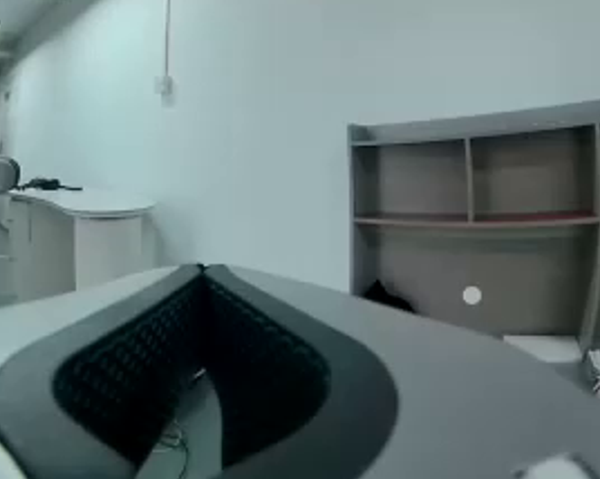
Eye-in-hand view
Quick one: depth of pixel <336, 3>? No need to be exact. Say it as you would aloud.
Ninety-seven centimetres

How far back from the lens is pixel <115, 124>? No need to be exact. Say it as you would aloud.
One hundred seventy-five centimetres

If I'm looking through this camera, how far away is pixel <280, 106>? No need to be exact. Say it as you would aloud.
One hundred seventeen centimetres

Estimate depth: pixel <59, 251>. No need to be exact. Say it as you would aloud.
One hundred thirty-three centimetres

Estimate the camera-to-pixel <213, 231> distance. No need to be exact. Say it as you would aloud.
One hundred forty-five centimetres

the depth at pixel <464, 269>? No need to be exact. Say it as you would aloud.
Ninety-nine centimetres

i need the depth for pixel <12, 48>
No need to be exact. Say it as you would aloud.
Two hundred ninety-three centimetres

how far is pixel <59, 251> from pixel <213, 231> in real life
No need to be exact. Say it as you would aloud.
Seventy-one centimetres

